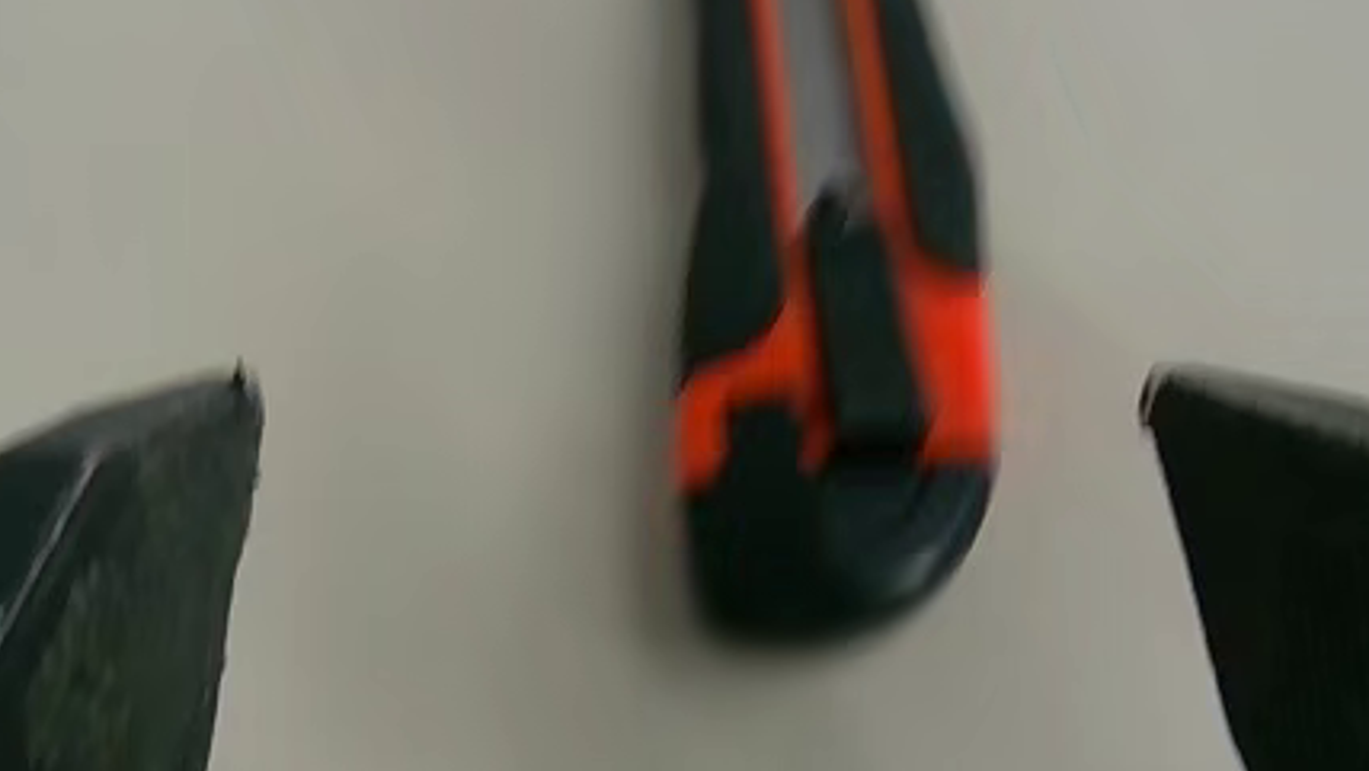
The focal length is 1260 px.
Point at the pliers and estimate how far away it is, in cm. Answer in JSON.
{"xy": [839, 388], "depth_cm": 15.1}
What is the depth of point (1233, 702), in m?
0.085
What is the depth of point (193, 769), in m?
0.080
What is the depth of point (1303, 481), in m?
0.077
